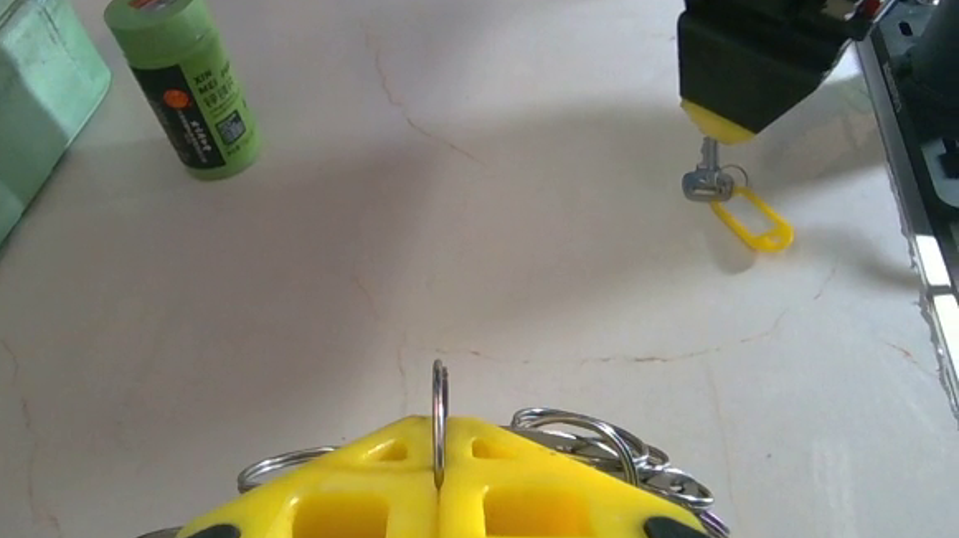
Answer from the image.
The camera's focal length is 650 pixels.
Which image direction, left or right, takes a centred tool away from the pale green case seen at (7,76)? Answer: Right.
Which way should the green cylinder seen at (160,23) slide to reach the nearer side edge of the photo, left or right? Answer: Left.
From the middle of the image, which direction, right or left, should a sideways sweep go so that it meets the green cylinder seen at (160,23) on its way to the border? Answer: Left.
